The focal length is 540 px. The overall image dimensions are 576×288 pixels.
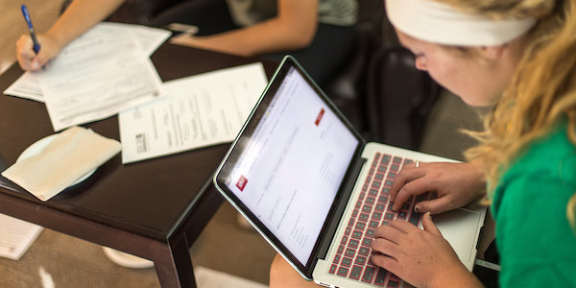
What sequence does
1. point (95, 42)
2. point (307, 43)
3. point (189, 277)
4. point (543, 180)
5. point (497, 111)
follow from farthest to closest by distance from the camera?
point (307, 43)
point (95, 42)
point (189, 277)
point (497, 111)
point (543, 180)

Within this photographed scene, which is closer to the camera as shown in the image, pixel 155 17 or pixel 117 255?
pixel 117 255

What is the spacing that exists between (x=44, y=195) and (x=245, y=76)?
0.45 m

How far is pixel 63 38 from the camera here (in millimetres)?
1192

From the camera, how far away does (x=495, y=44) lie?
650 mm

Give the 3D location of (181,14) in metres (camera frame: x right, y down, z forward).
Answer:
(-0.33, -0.41, 1.70)

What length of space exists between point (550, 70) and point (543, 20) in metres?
0.07

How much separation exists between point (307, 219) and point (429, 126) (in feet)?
2.65

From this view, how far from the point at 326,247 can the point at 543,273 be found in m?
0.38

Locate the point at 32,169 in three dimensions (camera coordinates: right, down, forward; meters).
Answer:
(-0.42, 0.04, 0.90)

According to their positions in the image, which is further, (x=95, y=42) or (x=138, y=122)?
(x=95, y=42)

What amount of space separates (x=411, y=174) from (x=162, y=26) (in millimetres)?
1029

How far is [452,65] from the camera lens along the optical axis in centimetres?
72

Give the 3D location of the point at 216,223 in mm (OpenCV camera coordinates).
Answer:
(-177, 195, 1336)

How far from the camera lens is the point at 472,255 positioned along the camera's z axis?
88 cm

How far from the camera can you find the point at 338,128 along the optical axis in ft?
3.42

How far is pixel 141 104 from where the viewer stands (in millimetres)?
1058

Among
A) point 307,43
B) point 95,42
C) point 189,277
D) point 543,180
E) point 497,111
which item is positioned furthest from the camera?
point 307,43

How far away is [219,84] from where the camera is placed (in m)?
1.10

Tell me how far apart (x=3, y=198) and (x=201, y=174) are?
326mm

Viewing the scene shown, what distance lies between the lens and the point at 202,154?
95cm

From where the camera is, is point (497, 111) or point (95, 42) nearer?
point (497, 111)

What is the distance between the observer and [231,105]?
41.5 inches
